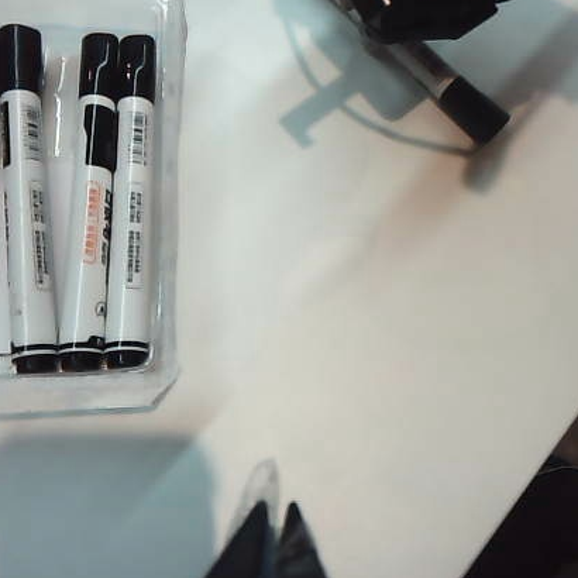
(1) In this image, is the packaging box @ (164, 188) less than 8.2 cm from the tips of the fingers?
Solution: No.
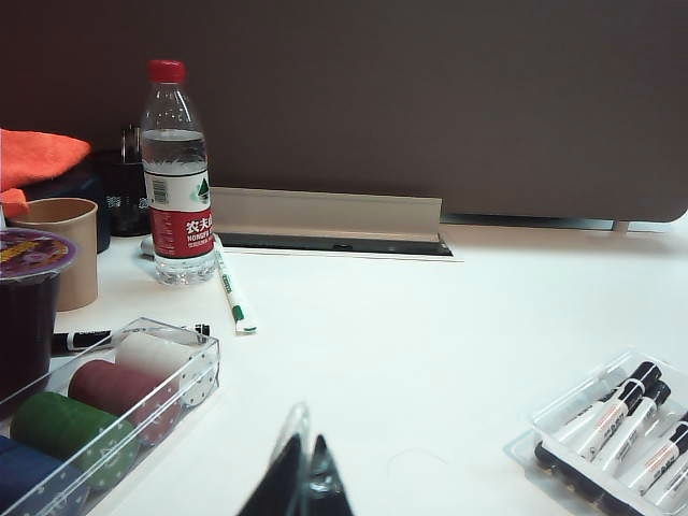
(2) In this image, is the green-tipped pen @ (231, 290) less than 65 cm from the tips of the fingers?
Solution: Yes.
